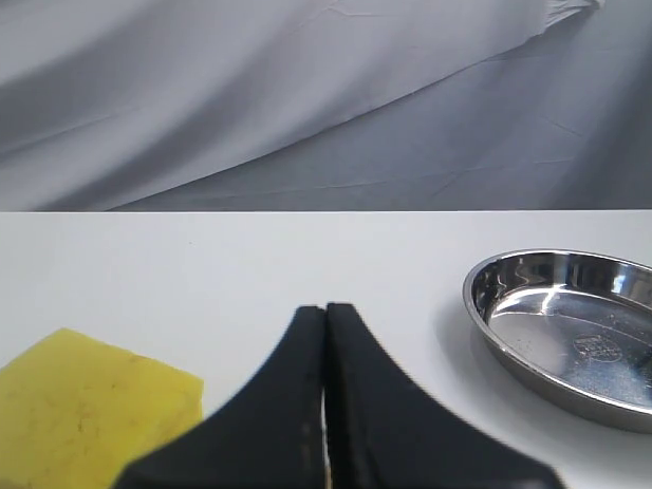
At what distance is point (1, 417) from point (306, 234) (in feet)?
1.24

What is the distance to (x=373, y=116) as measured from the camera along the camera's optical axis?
1082mm

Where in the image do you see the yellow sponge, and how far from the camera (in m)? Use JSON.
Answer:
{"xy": [73, 418], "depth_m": 0.284}

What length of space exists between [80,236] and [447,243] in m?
0.42

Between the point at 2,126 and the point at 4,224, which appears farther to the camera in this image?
the point at 2,126

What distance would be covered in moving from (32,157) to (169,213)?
55.7cm

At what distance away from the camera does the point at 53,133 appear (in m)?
1.02

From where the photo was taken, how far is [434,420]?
0.231ft

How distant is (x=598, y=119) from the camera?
3.702 feet

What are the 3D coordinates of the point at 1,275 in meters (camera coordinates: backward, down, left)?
(-0.524, 0.030, 0.324)

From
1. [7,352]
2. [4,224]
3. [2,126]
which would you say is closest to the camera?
[7,352]

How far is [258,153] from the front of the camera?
3.578 feet

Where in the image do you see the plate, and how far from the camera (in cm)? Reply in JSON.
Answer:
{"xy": [577, 332], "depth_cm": 45.3}

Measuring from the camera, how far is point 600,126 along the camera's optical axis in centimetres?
113.4

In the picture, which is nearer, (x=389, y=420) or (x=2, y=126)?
(x=389, y=420)

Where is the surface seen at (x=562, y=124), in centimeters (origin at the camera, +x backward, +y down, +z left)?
(-112.6, -26.0, -50.9)

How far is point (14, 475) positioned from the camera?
0.25 meters

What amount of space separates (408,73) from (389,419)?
3.477 ft

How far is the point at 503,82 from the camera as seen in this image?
1.08 metres
